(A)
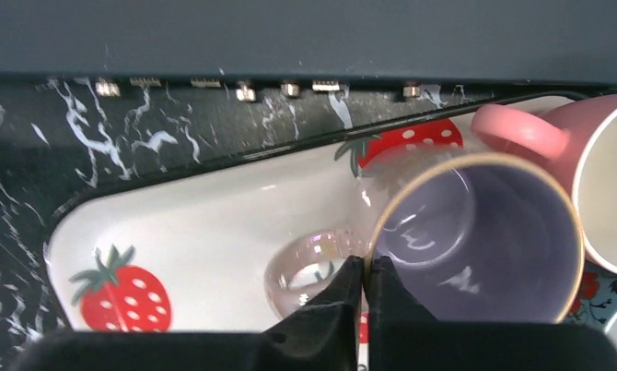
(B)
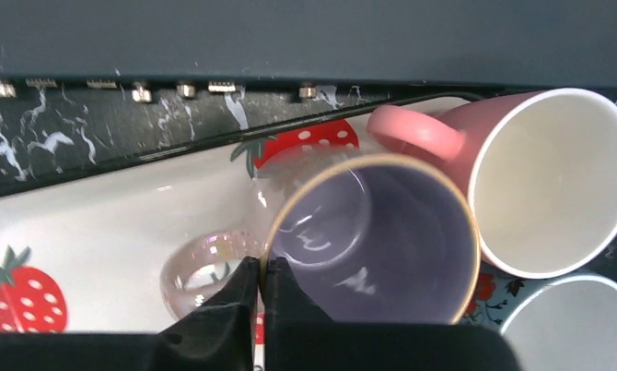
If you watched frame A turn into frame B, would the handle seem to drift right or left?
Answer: left
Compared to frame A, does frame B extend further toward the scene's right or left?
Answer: right
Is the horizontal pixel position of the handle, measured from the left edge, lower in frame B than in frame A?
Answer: yes
